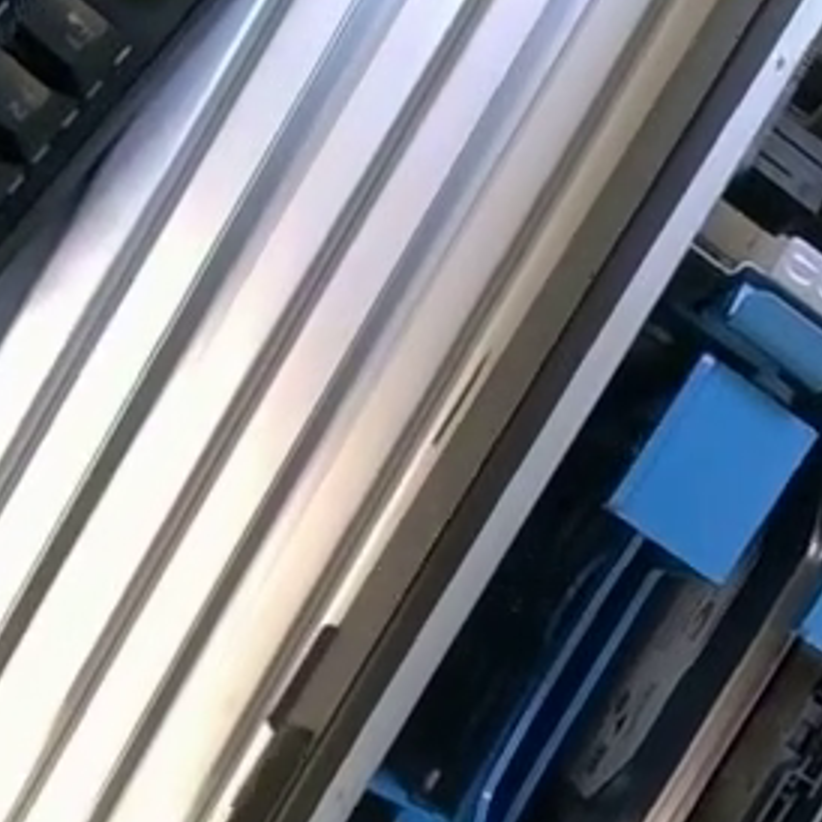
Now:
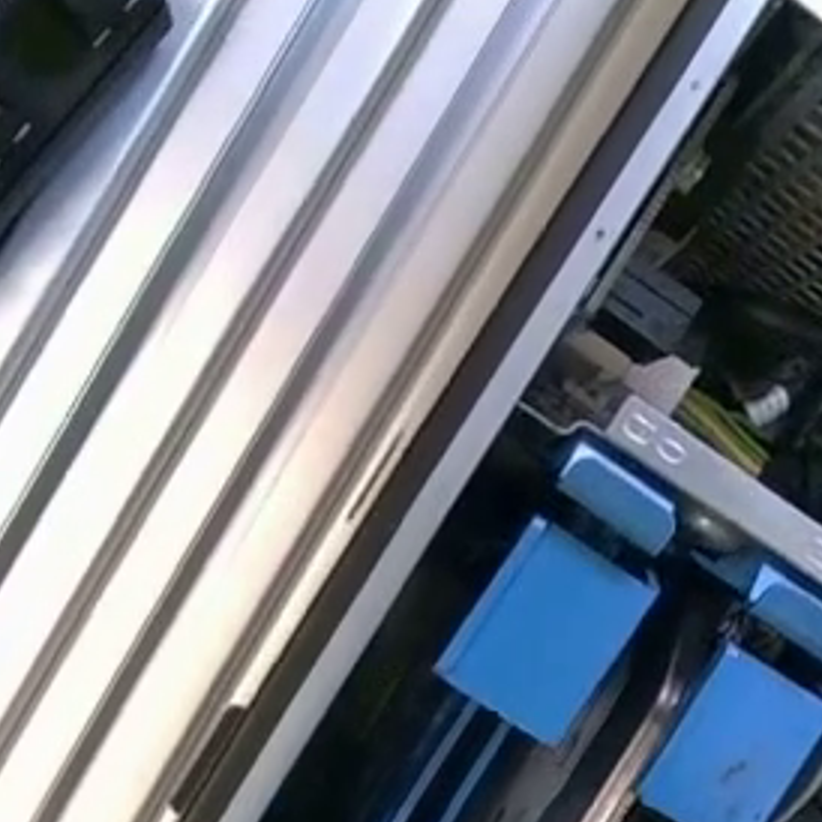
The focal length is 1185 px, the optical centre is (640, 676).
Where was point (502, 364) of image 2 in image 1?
[682, 197]
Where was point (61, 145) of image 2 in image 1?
[159, 69]
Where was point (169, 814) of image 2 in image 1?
[258, 741]
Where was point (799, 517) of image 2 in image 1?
out of view
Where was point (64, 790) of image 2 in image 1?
[155, 718]
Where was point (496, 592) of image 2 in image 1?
[668, 427]
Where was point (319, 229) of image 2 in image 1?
[405, 157]
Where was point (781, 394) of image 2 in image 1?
out of view
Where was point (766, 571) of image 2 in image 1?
out of view
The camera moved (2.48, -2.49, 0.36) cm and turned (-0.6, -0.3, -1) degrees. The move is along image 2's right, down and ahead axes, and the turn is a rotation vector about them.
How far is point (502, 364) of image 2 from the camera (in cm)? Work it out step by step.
Match in image 1: (682, 197)
Lens distortion: small
With the camera's turn undone = (682, 197) rotated by (0.6, 0.3, 1) degrees = (697, 183)
Disparity in x = 697 − 502 = 195 px
Pixels from centre = 697 − 640 = 57 px
Depth = (focal length × move right − pixels from centre × move ahead) ÷ disparity = (1185 × 2.48 − 57 × 0.36) ÷ 195 = (2938.8 − 20.52) ÷ 195 = 2918.28 ÷ 195 = 15.0 cm
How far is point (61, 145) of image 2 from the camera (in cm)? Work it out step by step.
Match in image 1: (159, 69)
Lens distortion: too large to triangulate
Depth ≈ 27.0 cm
